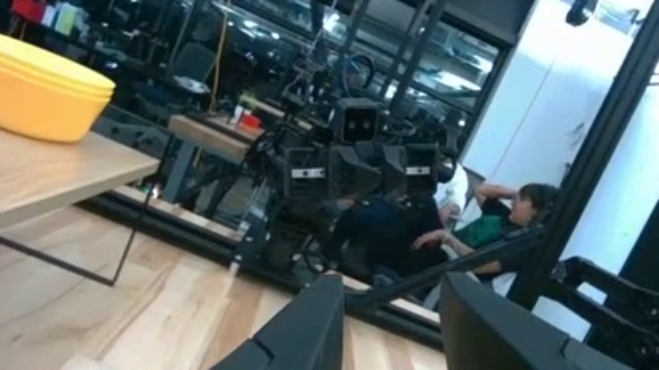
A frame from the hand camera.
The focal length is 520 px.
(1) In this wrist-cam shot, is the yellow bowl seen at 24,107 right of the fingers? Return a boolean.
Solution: false
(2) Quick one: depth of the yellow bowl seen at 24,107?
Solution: ~0.396 meters
